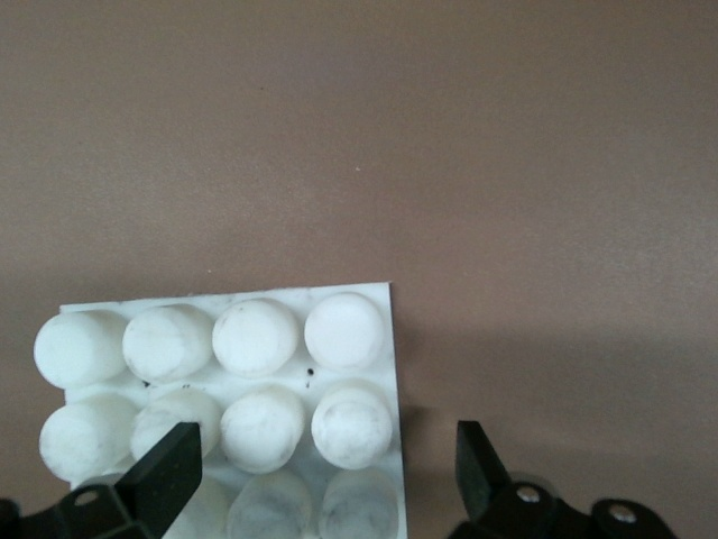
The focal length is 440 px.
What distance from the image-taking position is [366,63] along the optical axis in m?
0.164

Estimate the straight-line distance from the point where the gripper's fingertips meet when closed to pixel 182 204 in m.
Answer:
0.103

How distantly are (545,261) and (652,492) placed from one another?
0.300ft

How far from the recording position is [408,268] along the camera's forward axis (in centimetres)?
16.2

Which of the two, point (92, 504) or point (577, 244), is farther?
point (577, 244)

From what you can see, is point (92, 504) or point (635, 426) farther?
point (635, 426)

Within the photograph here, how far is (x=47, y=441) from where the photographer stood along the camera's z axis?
14.6 cm

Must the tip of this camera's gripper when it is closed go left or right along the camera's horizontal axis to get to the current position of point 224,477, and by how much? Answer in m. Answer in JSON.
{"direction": "left", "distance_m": 0.041}

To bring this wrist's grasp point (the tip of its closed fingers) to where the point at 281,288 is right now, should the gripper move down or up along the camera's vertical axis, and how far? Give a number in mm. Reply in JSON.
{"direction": "up", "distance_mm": 53}

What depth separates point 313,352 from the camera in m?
0.146

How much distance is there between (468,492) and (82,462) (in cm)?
12.9

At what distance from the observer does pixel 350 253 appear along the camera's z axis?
0.163m

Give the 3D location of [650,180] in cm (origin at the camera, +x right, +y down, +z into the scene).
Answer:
(10.6, -3.3, 15.8)

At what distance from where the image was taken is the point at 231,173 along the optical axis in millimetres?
166

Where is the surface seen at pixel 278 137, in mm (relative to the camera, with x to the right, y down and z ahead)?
(-32, -51, 165)

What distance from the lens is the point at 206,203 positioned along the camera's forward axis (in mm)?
166

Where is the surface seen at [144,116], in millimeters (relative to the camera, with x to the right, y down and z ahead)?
(-85, -60, 168)

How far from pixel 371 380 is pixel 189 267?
3.21 inches

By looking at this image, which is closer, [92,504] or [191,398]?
[92,504]

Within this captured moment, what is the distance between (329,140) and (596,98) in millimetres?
100

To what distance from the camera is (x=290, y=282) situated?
0.539ft

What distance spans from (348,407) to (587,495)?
0.095 m

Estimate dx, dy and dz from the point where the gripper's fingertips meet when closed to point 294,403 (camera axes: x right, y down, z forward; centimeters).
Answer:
(-1.3, -1.2, -0.9)

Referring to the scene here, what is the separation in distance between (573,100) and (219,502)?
19.8cm

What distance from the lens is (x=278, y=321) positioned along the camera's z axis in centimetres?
14.9
